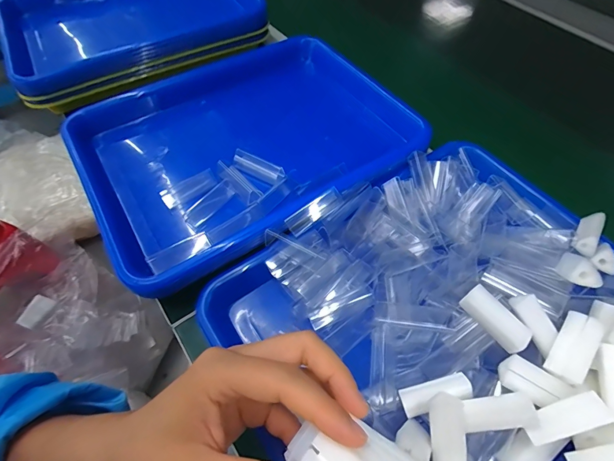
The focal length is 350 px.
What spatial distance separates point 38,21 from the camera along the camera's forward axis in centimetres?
48.2

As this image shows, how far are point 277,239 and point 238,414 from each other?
0.15 meters

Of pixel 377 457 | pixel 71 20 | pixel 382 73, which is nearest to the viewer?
pixel 377 457

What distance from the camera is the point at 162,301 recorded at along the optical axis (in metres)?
0.29

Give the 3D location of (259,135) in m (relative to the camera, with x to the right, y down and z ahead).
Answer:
(-0.067, -0.133, 0.484)

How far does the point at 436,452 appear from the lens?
214mm

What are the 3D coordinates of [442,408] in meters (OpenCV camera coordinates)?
(0.084, 0.111, 0.215)

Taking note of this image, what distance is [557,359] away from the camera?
22.2 centimetres

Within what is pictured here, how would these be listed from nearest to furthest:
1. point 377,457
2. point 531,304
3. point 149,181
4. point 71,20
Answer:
point 377,457 → point 531,304 → point 149,181 → point 71,20

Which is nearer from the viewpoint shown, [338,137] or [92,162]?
[92,162]

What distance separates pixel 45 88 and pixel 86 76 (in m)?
0.04

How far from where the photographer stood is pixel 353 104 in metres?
0.49

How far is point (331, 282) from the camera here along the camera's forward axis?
0.30 metres

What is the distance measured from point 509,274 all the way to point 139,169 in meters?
0.38

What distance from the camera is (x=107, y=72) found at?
0.41 meters

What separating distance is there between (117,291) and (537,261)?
819 millimetres

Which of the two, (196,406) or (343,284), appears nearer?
(196,406)

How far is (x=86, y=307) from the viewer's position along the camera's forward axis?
72.3cm

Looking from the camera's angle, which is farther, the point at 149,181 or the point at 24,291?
the point at 24,291

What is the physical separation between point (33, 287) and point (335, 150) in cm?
67.8

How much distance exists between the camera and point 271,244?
31.0 cm

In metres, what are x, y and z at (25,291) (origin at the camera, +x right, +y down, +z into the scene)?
(-0.570, 0.124, 0.703)

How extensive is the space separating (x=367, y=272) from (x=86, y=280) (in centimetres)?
69.4
